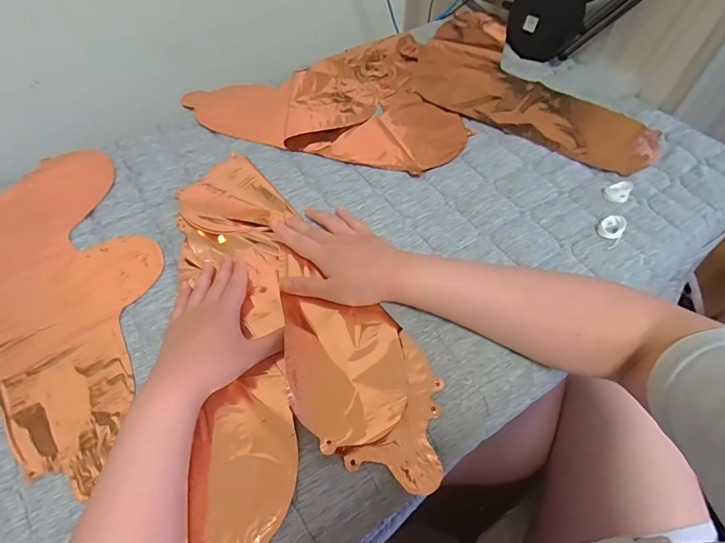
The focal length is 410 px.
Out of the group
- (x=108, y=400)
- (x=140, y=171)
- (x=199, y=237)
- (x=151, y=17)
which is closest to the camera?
(x=108, y=400)

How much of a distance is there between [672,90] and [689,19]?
0.086 meters

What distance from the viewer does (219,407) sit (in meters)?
0.381

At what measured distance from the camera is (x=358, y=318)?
428 millimetres

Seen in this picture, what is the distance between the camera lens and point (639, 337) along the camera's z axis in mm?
339

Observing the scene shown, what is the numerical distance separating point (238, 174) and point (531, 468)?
22.97 inches

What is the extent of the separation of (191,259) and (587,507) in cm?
62.0

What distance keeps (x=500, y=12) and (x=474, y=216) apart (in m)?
0.432

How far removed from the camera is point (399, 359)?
396 mm

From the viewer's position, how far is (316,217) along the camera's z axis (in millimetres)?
500

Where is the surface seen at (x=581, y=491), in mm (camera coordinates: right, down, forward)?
(306, 310, 557)

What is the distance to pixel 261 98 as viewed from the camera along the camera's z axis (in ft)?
2.027

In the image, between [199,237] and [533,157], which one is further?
[533,157]

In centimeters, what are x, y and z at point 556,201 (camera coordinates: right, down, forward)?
(24.2, -8.5, 52.0)

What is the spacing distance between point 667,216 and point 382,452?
43.9 cm

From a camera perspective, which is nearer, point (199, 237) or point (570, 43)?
point (199, 237)

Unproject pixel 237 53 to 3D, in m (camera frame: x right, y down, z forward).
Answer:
(-0.265, -0.458, 0.882)

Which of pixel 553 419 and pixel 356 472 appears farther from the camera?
pixel 553 419

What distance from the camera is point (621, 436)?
1.756 ft

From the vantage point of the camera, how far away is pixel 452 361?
402 millimetres

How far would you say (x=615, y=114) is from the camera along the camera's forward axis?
2.027 feet

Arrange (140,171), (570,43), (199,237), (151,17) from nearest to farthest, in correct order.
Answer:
(199,237) → (140,171) → (570,43) → (151,17)

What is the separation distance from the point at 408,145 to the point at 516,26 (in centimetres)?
30.0
